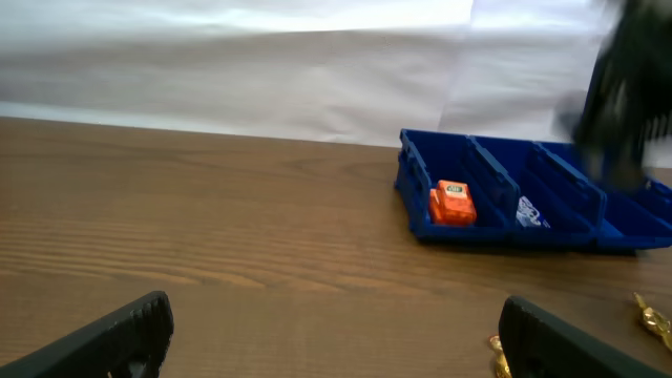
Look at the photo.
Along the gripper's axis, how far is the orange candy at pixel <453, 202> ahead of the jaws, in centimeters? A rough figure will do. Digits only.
28

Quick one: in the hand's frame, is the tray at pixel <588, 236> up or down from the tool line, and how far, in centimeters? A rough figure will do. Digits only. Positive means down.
14

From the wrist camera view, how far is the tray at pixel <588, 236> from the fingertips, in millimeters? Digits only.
401

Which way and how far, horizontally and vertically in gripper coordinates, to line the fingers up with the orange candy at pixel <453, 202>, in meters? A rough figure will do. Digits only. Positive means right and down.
[0.13, 0.11]

